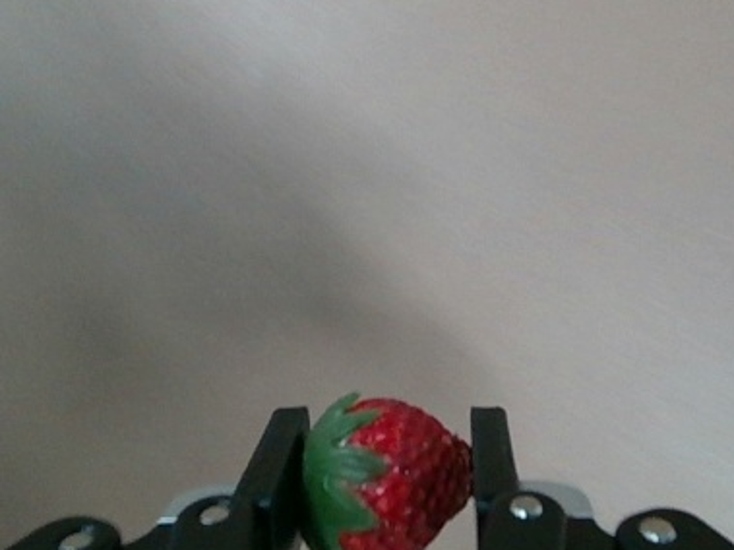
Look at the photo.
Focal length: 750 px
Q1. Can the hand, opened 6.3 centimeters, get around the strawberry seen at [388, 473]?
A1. Yes.

